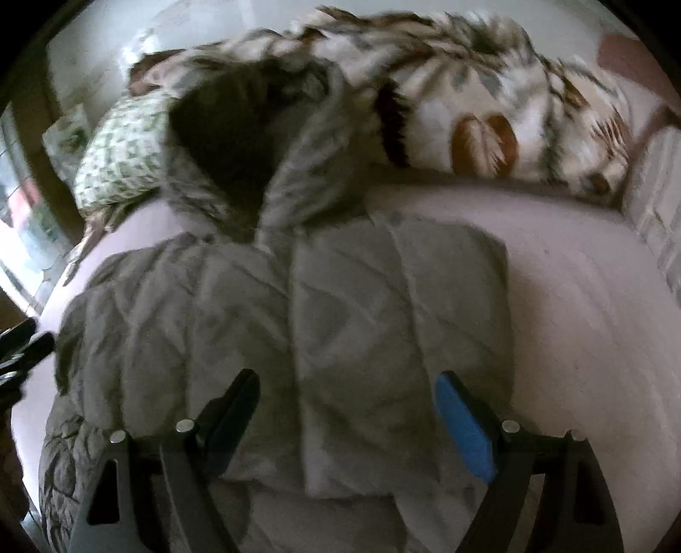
which is deeper the surface at (334, 213) or the surface at (386, 439)

The surface at (334, 213)

Find the depth of the surface at (417, 511). I need it in inches.

Roughly 4.1 inches

Tell me the distance from the camera to the surface at (369, 368). I need it in inches.

Roughly 5.2 inches

